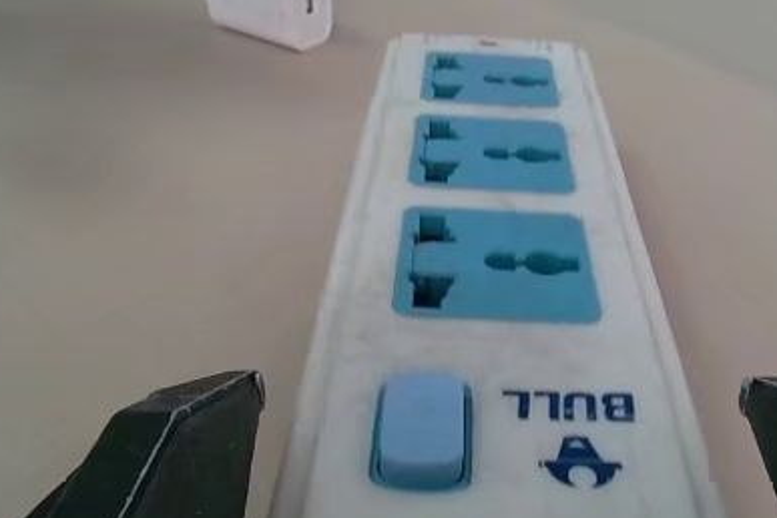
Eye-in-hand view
**Question:** I need the 3D location of the blue switch in the camera's coordinate frame (x right, y down, z forward). What is it in cm?
**Answer:** (-0.2, 1.4, 9.9)

